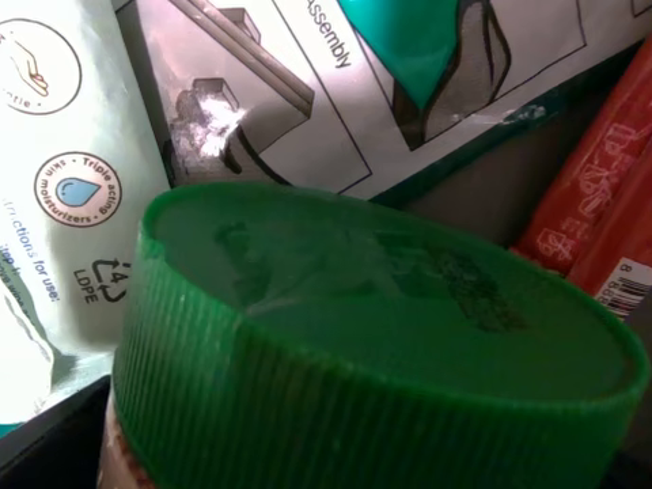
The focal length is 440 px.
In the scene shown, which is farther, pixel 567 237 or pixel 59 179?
pixel 567 237

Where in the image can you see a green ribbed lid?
(364, 340)

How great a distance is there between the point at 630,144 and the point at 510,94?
2.4 centimetres

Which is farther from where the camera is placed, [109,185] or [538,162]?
[538,162]

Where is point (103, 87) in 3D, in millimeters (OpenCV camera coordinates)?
(-34, -24, 65)

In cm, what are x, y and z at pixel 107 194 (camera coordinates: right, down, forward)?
(-3.6, -0.8, 7.0)

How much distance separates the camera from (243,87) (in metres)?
0.08

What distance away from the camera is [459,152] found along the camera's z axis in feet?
0.30

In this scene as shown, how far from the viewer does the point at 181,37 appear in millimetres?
75

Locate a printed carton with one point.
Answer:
[404, 82]

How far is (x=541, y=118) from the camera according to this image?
91 mm

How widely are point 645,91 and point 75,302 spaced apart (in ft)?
0.36

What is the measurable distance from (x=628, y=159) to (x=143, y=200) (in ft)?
0.29

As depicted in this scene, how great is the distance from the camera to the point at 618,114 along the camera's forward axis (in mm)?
85

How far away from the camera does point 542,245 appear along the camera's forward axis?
9.5 cm

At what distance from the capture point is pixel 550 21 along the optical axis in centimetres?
8.3

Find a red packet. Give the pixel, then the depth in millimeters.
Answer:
(636,177), 87 millimeters

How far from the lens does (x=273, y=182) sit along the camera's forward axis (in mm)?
85
